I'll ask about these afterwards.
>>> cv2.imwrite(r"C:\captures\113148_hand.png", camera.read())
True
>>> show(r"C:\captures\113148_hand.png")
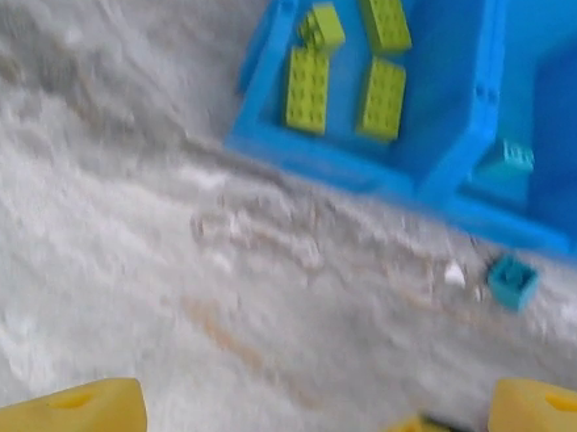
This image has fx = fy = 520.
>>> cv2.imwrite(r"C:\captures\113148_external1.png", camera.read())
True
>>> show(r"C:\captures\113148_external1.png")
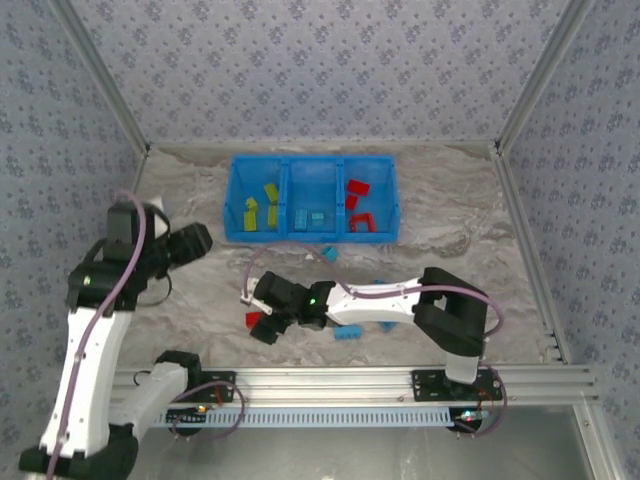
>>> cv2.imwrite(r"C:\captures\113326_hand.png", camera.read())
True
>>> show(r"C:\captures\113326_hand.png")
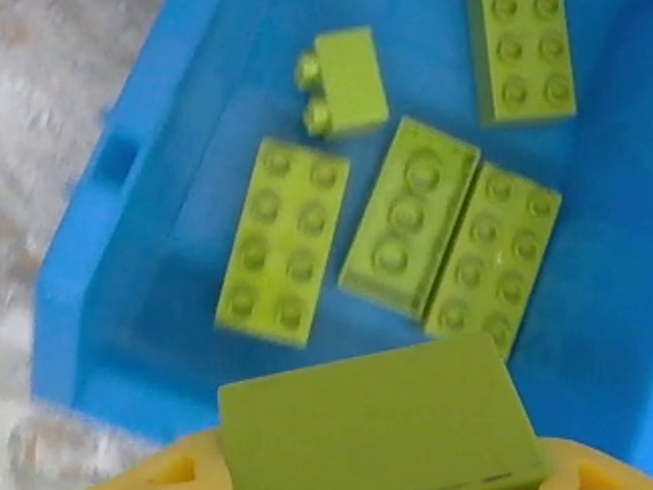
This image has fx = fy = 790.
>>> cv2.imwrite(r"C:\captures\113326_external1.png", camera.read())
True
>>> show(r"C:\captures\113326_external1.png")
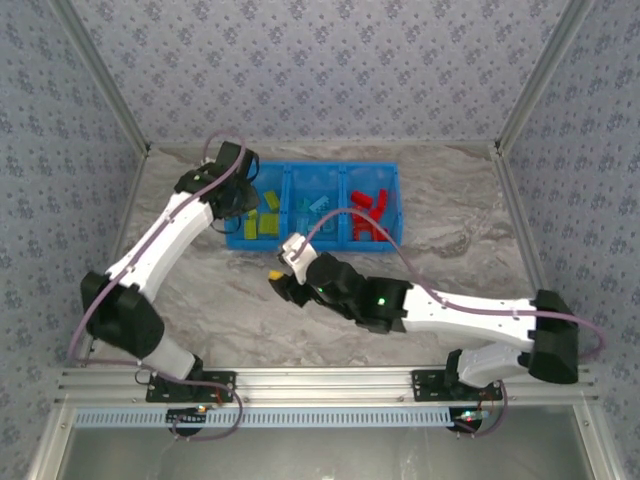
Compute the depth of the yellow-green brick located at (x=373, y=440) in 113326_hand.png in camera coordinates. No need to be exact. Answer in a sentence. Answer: Seen from the camera, the yellow-green brick located at (x=373, y=440) in 113326_hand.png lies at a depth of 8 cm.
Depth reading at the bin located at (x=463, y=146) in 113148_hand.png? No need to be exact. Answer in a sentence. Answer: The distance between the camera and the bin located at (x=463, y=146) in 113148_hand.png comes out to 34 cm.
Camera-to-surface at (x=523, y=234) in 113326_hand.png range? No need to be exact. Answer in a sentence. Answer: The surface at (x=523, y=234) in 113326_hand.png sits 27 cm from the camera.
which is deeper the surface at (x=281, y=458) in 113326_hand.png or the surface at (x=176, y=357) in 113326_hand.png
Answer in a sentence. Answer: For the surface at (x=281, y=458) in 113326_hand.png versus the surface at (x=176, y=357) in 113326_hand.png, the deeper object is the surface at (x=176, y=357) in 113326_hand.png.
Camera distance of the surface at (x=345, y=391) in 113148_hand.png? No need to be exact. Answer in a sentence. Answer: Looking through the camera, the surface at (x=345, y=391) in 113148_hand.png is about 38 cm away.
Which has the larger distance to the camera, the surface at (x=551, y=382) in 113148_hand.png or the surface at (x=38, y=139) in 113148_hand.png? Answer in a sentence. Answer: Comparing the surface at (x=38, y=139) in 113148_hand.png and the surface at (x=551, y=382) in 113148_hand.png, the more distant object is the surface at (x=551, y=382) in 113148_hand.png.
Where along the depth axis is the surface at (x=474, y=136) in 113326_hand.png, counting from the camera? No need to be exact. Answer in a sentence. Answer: The surface at (x=474, y=136) in 113326_hand.png lies at roughly 29 cm from the camera.
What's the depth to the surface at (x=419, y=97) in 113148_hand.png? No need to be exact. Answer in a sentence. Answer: The surface at (x=419, y=97) in 113148_hand.png sits 40 cm from the camera.
